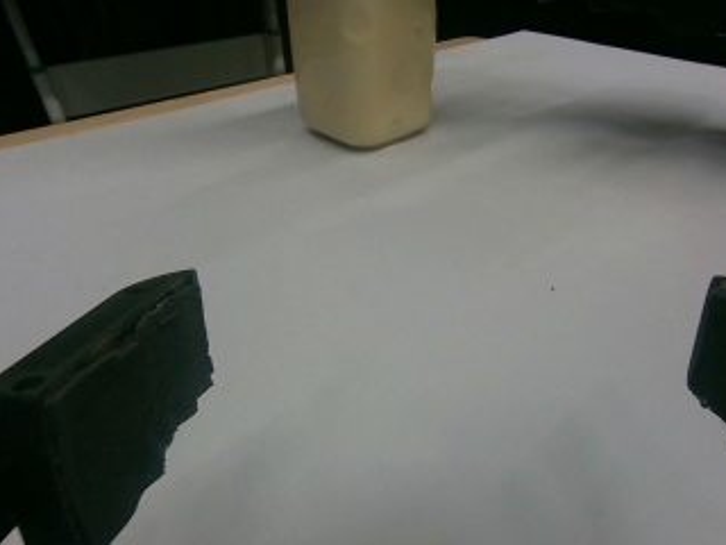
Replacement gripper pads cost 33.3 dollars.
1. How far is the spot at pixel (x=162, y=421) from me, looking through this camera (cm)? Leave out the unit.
7.9
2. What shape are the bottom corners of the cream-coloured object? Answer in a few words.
Rounded corners
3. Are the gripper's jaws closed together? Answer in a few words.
No, they are apart.
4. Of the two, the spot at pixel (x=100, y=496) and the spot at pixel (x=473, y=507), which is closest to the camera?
spot at pixel (x=100, y=496)
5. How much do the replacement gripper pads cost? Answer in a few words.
33.3 dollars
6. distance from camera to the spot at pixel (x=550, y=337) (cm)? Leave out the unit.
20.2
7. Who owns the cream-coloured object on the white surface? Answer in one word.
Unknown
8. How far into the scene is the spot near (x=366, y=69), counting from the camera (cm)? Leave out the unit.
32.5
